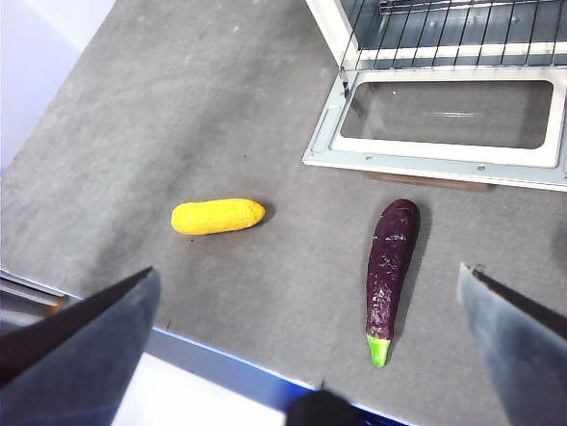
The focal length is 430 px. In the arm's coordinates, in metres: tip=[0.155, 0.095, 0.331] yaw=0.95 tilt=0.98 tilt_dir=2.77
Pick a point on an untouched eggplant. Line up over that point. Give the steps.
Untouched eggplant: pixel (390, 263)
Where the gripper would land: (437, 406)
Error right in the picture ≈ -0.024 m
Error up in the picture ≈ 0.125 m
Picture right, in the arm's axes = (cos(yaw), sin(yaw)) = (cos(0.95), sin(0.95)) = (0.582, 0.813)
Picture up, in the arm's axes = (-sin(yaw), cos(yaw)) = (-0.813, 0.582)
Move = error right × picture right + error up × picture up = -0.024 × (0.582, 0.813) + 0.125 × (-0.813, 0.582) = (-0.116, 0.053) m
New position = tip + move = (0.155, 0.095) + (-0.116, 0.053) = (0.039, 0.148) m
Length of the move = √((-0.116)² + 0.053²) = 0.128 m
Already lined up (within 0.02 m)? 0.128 ≥ 0.02, so no
